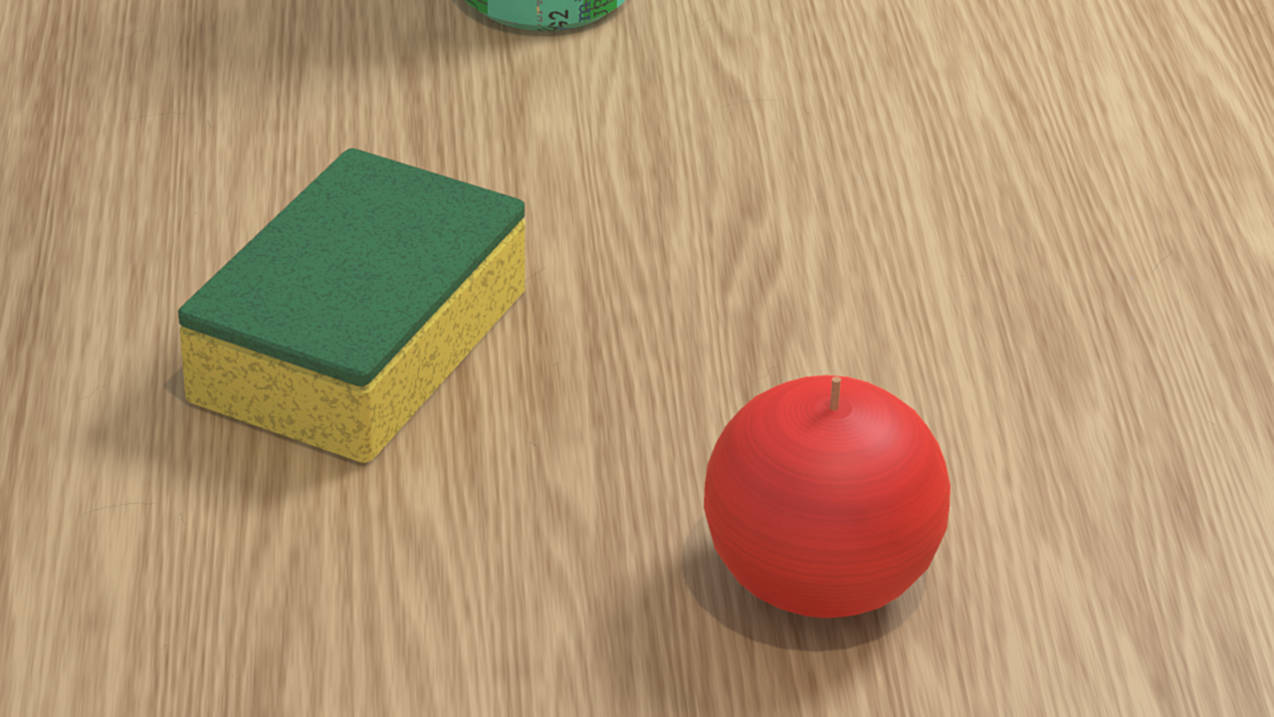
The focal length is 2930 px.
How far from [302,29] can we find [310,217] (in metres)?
0.179

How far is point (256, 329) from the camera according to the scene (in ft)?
2.918

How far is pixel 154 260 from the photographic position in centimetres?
97.8

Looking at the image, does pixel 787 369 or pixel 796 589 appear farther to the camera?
pixel 787 369

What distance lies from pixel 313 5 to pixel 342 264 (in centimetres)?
22.1

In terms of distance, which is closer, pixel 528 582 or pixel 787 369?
pixel 528 582

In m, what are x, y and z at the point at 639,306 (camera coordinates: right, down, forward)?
(0.001, -0.017, 0.964)

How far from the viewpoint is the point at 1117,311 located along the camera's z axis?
968 millimetres

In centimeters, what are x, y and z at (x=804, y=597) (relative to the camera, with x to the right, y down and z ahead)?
(4.7, 6.7, 81.9)

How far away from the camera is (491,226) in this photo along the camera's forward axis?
935mm

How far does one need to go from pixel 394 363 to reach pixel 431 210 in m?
0.071

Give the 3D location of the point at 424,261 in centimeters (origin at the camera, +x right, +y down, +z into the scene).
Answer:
(-6.7, -3.0, 91.9)

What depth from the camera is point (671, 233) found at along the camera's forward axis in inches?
39.27

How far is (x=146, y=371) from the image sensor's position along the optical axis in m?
0.931

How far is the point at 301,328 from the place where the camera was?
890 mm

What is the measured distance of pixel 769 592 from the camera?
2.703ft

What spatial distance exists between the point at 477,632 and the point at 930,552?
132 millimetres

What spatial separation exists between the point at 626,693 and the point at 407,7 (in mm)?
377

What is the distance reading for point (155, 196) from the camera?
100.7 centimetres

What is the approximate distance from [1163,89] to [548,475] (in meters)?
0.316
